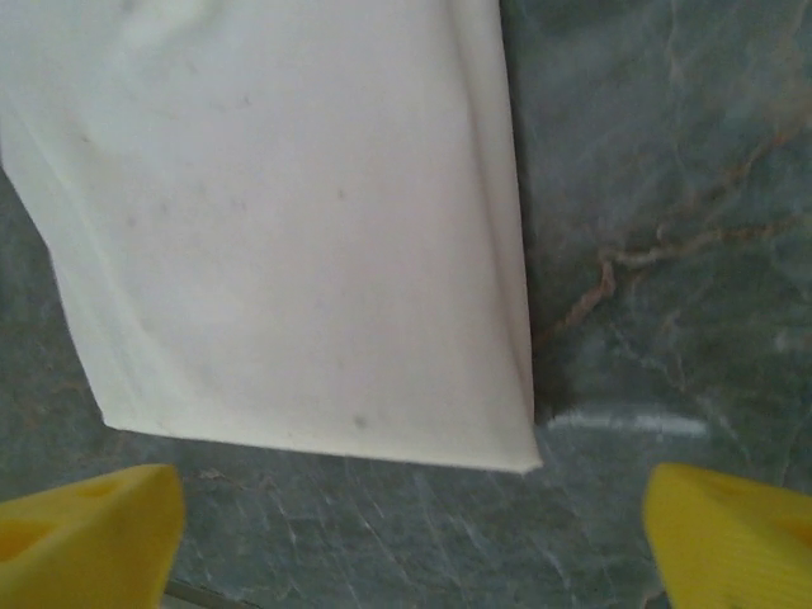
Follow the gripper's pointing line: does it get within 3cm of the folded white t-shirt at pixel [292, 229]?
nope
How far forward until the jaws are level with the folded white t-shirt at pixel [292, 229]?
approximately 3.0in
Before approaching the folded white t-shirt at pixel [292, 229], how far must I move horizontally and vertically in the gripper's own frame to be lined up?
left: 1.4in, up: 1.0in
